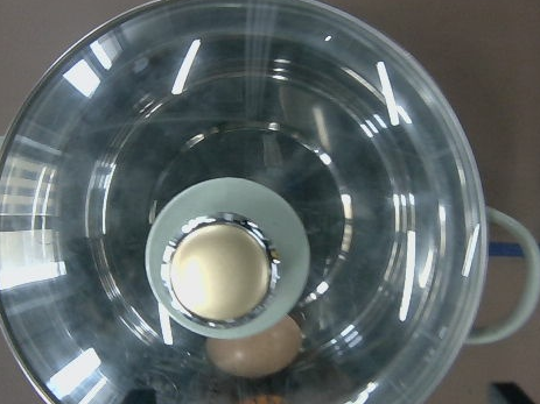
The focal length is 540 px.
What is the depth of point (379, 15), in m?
0.376
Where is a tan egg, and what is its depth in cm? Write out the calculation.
Pixel: (254, 347)
Endpoints: (214, 364), (301, 338)
Size in pixels = sqrt((301 - 214)**2 + (364 - 338)**2) = 91 px
Physical size ~ 5.5 cm
Distance from the camera = focal length * physical size / size in pixels = 540 * 5.5 / 91 = 32.6 cm
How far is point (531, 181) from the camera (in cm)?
38.1
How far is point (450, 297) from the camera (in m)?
0.267
